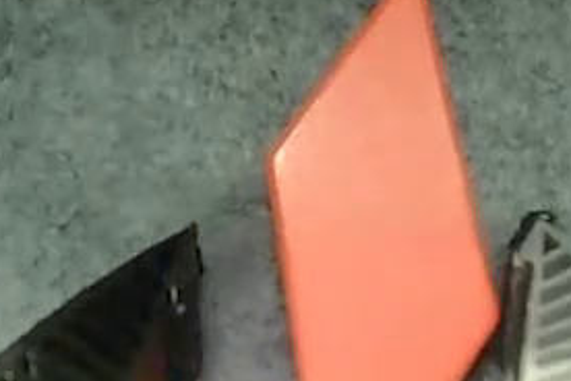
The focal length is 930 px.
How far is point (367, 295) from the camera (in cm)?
10.2
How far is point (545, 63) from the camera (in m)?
0.12
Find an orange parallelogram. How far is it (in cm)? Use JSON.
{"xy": [379, 235], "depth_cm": 10.4}
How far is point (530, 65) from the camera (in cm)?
11.5
